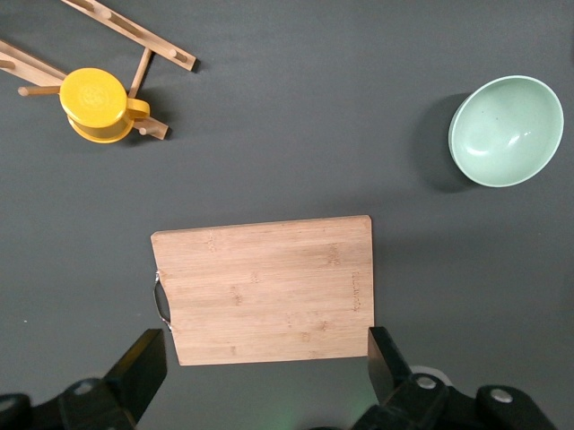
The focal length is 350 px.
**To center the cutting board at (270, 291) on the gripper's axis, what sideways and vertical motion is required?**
0.8 inches to the left and 3.4 inches down.

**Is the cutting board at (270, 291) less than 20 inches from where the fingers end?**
Yes.

